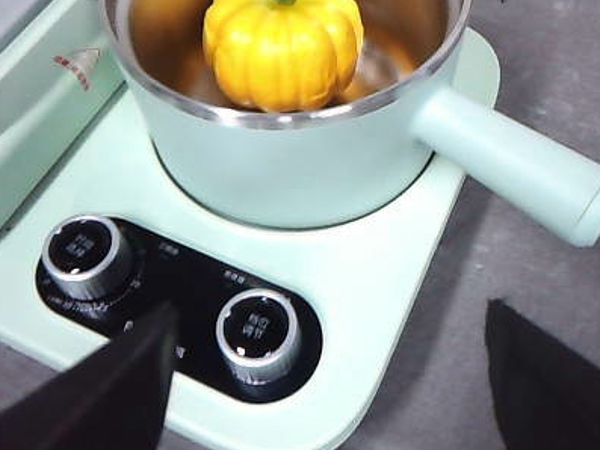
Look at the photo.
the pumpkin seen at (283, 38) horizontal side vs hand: left
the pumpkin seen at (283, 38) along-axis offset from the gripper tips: 21.5 centimeters
